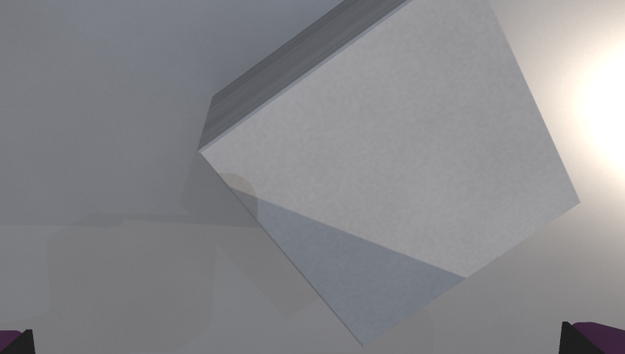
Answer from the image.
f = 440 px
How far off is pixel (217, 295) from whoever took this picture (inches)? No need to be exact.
~5 inches
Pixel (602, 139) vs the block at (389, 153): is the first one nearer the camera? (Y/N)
N
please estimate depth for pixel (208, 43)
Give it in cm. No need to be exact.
~11 centimetres
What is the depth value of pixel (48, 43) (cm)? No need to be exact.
~11 centimetres
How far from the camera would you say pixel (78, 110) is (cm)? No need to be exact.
~11 centimetres
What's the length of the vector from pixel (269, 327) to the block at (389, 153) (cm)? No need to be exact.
~9 centimetres
